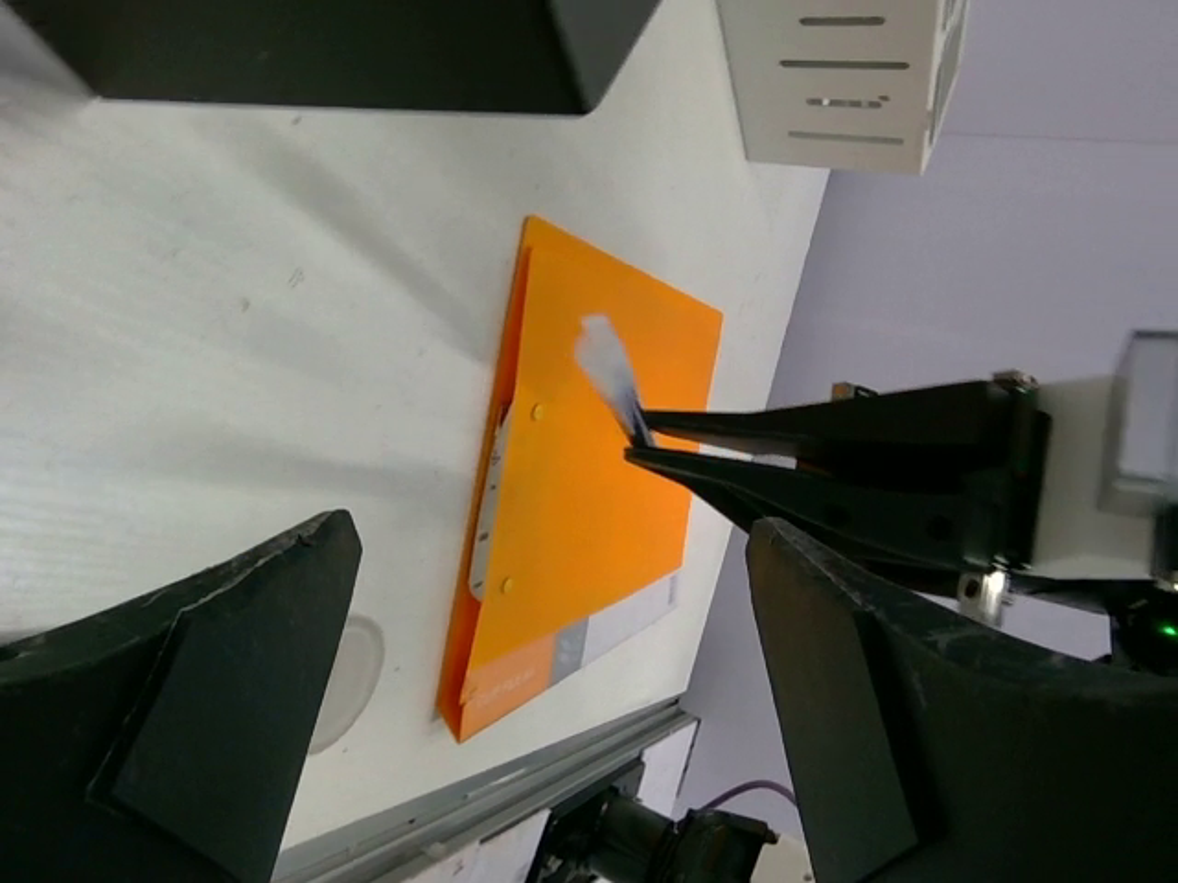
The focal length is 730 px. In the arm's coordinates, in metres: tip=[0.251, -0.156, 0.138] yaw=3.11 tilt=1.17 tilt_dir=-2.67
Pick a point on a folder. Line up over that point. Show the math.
Folder: pixel (589, 479)
Where the gripper would land: (176, 431)
Error right in the image ≈ 0.225 m
Error up in the image ≈ -0.111 m
Image right, in the arm's axes = (cos(yaw), sin(yaw)) = (cos(3.11), sin(3.11)) = (-1.000, 0.032)
Image up, in the arm's axes = (-sin(yaw), cos(yaw)) = (-0.032, -1.000)
Move = error right × image right + error up × image up = 0.225 × (-1.000, 0.032) + (-0.111) × (-0.032, -1.000) = (-0.221, 0.118) m
Goal = tip + move = (0.251, -0.156) + (-0.221, 0.118) = (0.030, -0.038) m
Length of the move = √((-0.221)² + 0.118²) = 0.251 m
Lined up before the move (within 0.02 m)? 0.251 ≥ 0.02, so no
